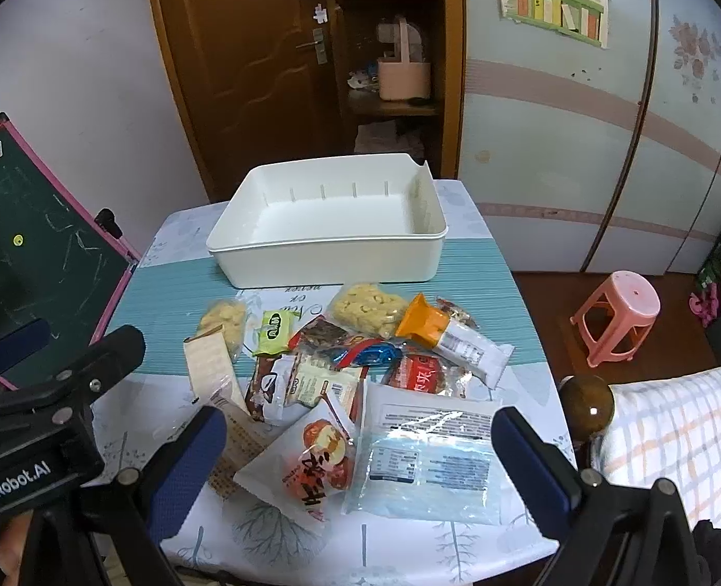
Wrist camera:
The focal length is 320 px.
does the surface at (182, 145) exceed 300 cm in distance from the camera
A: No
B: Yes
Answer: A
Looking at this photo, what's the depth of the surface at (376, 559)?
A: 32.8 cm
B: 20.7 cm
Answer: B
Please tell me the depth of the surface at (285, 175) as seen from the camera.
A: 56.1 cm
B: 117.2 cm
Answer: A
